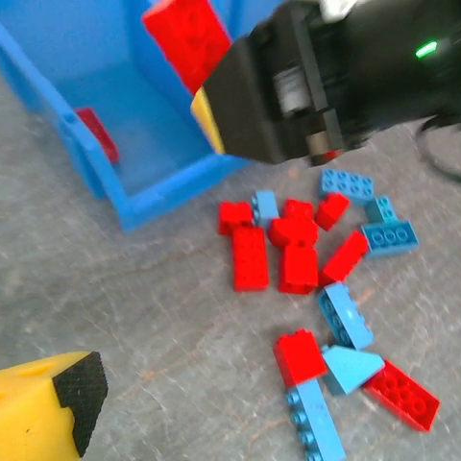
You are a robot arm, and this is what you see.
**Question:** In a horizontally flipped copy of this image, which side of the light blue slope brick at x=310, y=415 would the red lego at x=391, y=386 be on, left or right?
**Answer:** Left.

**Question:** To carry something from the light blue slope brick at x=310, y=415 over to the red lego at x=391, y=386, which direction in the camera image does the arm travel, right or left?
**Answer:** Right.

